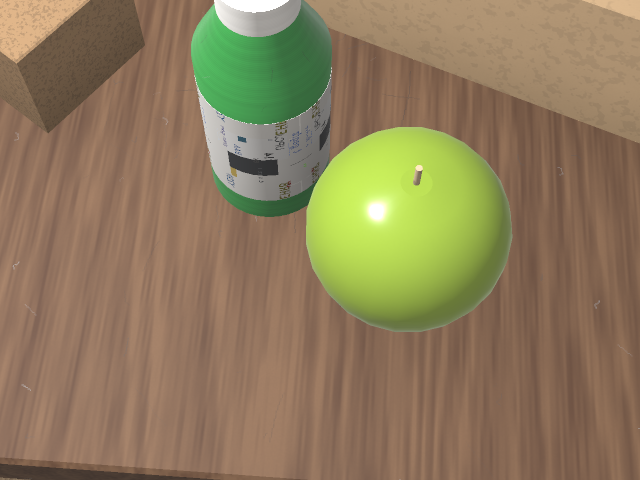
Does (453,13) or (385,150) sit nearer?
(385,150)

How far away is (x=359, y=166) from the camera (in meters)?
0.363

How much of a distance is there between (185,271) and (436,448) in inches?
5.02

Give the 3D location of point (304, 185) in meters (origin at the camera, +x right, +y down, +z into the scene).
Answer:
(-0.007, -0.023, 0.416)

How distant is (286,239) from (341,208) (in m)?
0.072

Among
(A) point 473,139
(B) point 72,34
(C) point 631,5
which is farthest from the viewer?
(A) point 473,139

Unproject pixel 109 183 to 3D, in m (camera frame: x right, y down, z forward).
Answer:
(-0.093, -0.025, 0.438)

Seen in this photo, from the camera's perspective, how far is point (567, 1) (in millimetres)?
394

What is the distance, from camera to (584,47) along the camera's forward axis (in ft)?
1.352

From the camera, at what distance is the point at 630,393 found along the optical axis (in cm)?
39.7

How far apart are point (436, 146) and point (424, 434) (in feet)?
0.373

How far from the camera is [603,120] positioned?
44.6 cm

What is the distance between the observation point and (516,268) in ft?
1.381

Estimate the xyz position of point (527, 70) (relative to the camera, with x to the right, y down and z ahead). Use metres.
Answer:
(0.092, -0.076, 0.440)

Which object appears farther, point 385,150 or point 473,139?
point 473,139

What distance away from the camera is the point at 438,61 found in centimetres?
46.2

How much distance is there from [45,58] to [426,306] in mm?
192

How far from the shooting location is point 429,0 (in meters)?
0.429

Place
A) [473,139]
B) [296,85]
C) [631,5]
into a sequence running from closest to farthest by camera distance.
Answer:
[296,85] → [631,5] → [473,139]

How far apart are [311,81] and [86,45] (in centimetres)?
12.8

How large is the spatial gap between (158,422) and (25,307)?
0.251 ft

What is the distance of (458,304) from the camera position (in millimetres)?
364
